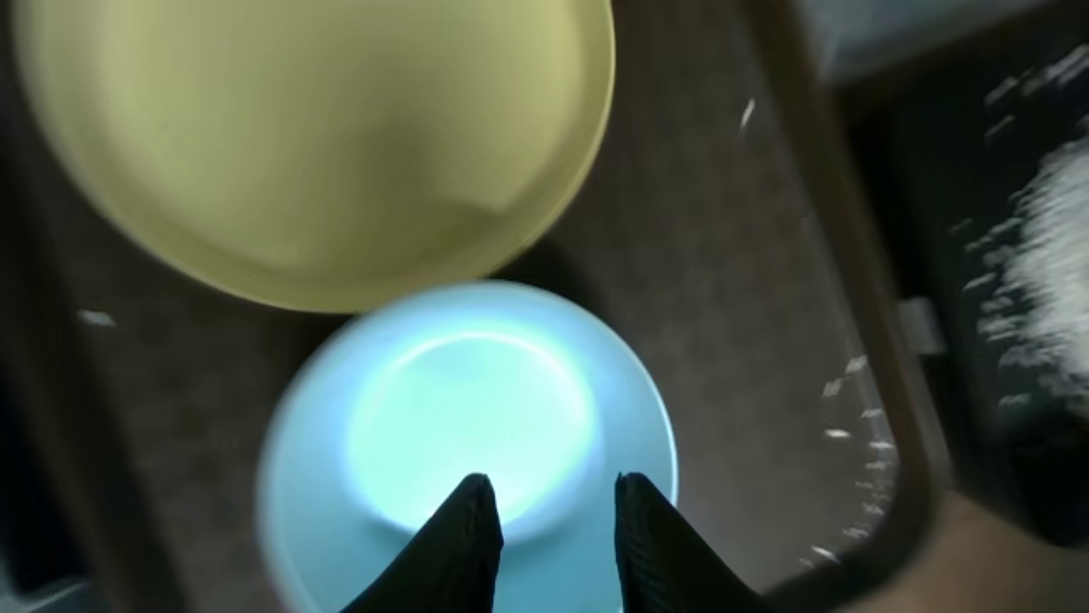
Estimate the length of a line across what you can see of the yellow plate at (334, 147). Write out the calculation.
Real span ≈ 18.3 cm
Edges: (60, 155), (594, 155)
Span in the image = 594 - 60 = 534 px
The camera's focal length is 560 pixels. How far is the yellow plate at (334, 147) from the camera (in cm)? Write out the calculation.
Depth = focal length * real span / span in the image = 560 * 18.3 / 534 = 19.2 cm
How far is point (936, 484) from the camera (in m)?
0.225
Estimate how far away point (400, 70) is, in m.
0.204
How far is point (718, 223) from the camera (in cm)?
22.3
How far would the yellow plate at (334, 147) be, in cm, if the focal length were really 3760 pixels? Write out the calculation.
Depth = focal length * real span / span in the image = 3760 * 18.3 / 534 = 128.9 cm
